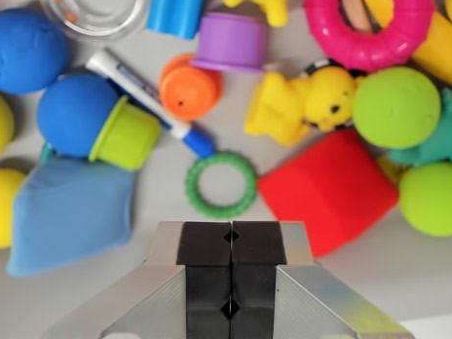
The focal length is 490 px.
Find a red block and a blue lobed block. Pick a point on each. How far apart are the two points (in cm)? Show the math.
Red block: pixel (333, 188), depth ≈ 36.8 cm
Blue lobed block: pixel (177, 2), depth ≈ 35.4 cm
Offset in the image plane ≈ 17.7 cm
Depth offset = 36.8 − 35.4 = 1.4 cm
Straight-line distance = √(offset in the image plane² + depth offset²) = √(17.7² + 1.4²) = 17.8 cm
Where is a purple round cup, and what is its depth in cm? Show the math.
Location: (234, 39)
Edges: (199, 39), (266, 46)
Apparent size = √((266 − 199)² + (46 − 39)²) = 67 px
Real size ≈ 4.9 cm
Depth = focal length × real size / apparent size = 490 × 4.9 / 67 = 35.8 cm
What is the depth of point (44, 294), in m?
0.394
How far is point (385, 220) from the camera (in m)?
0.417
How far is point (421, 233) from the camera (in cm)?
40.7
